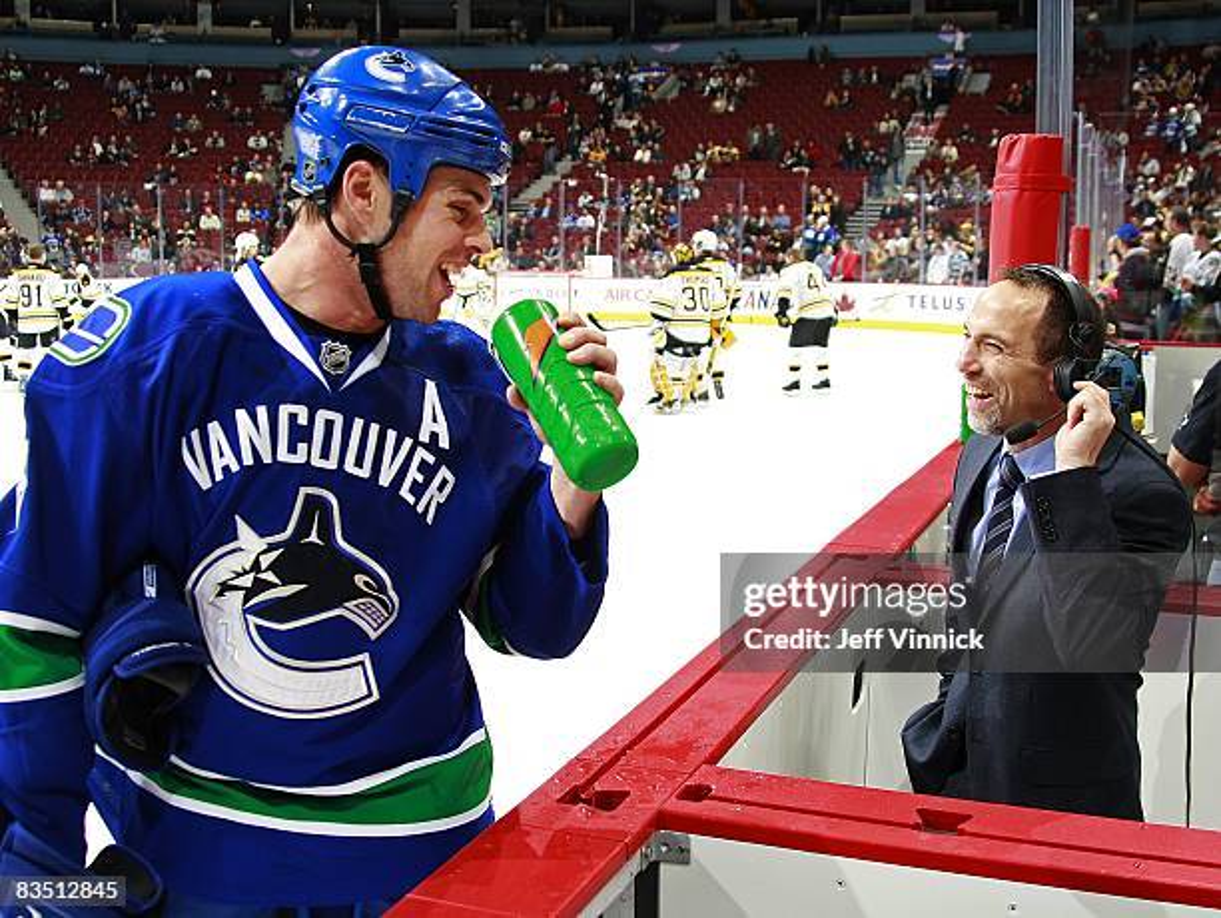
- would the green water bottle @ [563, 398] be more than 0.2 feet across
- yes
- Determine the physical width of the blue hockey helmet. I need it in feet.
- approximately 0.6 feet
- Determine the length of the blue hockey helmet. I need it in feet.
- approximately 0.9 feet
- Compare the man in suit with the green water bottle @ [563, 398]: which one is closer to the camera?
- the green water bottle
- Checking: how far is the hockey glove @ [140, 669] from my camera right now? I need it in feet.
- approximately 8.5 feet
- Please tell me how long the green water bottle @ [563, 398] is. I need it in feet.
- approximately 0.8 feet
